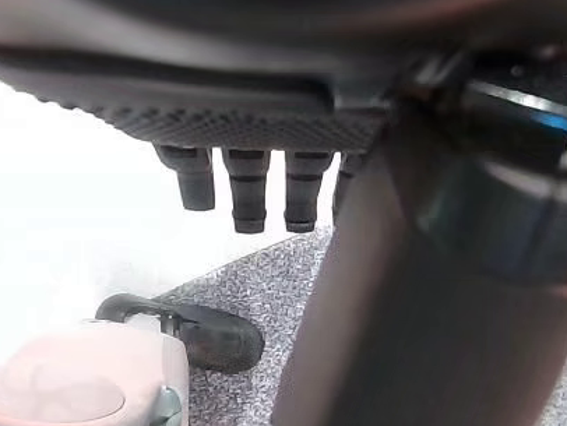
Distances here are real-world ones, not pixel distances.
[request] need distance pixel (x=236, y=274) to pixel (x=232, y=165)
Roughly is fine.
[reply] Approximately 40 centimeters.
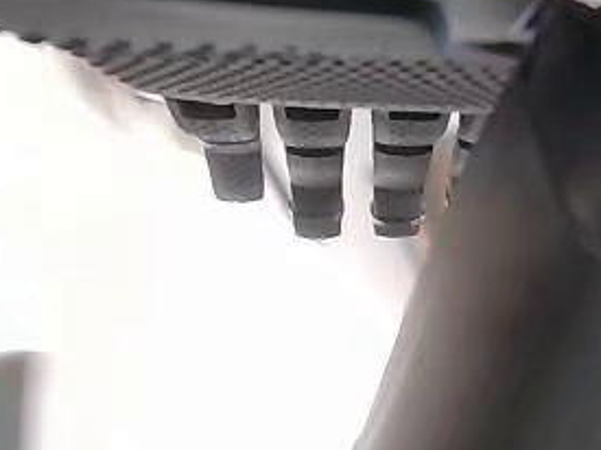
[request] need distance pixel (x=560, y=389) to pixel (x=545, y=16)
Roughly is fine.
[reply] Approximately 4 centimeters.
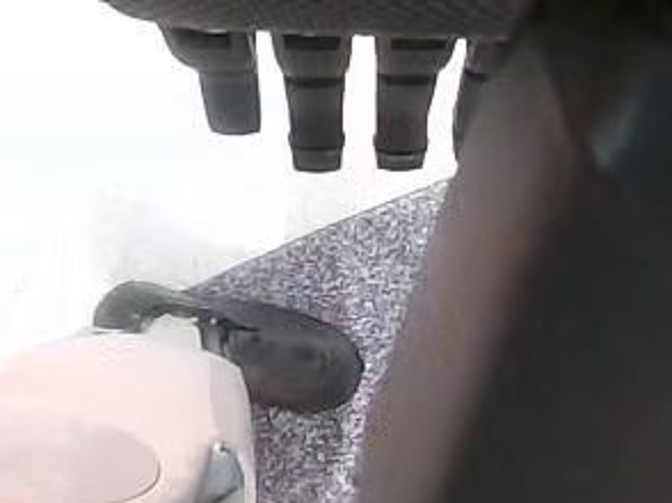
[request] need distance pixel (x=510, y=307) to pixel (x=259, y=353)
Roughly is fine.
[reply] Approximately 46 centimeters.
